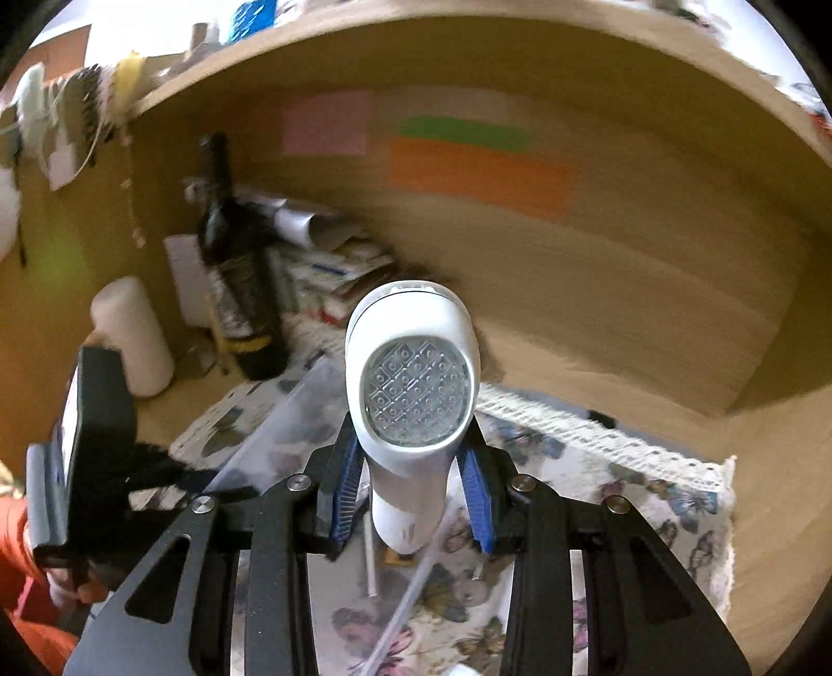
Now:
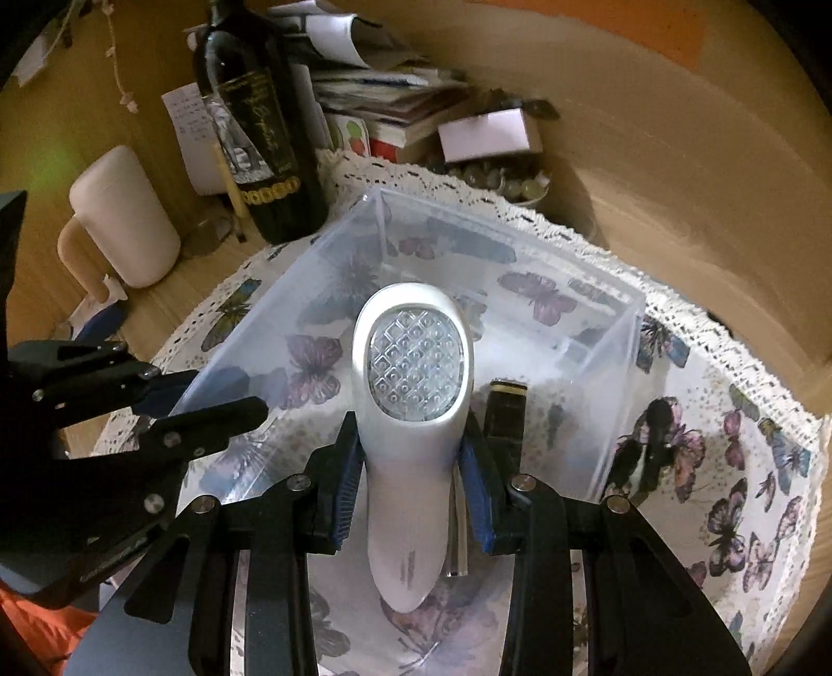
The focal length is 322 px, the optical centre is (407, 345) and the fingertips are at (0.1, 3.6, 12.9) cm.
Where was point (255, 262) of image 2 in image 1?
[237, 393]
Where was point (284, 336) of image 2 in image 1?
[267, 451]
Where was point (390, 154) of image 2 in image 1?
[335, 320]
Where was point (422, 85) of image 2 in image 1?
[357, 273]
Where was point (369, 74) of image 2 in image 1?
[321, 257]
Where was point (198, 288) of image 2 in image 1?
[193, 407]
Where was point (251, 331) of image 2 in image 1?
[250, 450]
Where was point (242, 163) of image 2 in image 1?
[230, 322]
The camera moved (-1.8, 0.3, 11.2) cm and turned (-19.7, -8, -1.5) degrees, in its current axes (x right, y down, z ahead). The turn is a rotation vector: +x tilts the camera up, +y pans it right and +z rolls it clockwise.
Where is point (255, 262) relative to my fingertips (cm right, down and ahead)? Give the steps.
In image 1: (237, 393)
Lens distortion: too large to triangulate
Depth ≈ 25.9 cm
Right of the camera ≈ -13.6 cm
Down from the camera ≈ -7.4 cm
Offset = (right, down, depth) - fingertips = (-13.6, -7.4, 25.9) - (0.1, 3.6, 12.9) = (-13.7, -11.0, 13.0) cm
If I closed now, would that point be between the fingertips? no
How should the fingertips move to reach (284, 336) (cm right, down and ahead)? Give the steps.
In image 1: (267, 451)
Lens distortion: too large to triangulate
Depth ≈ 15.6 cm
Right of the camera ≈ -6.3 cm
Down from the camera ≈ -0.5 cm
Offset = (right, down, depth) - fingertips = (-6.3, -0.5, 15.6) - (0.1, 3.6, 12.9) = (-6.4, -4.1, 2.7) cm
If I closed now, would that point be between the fingertips? no
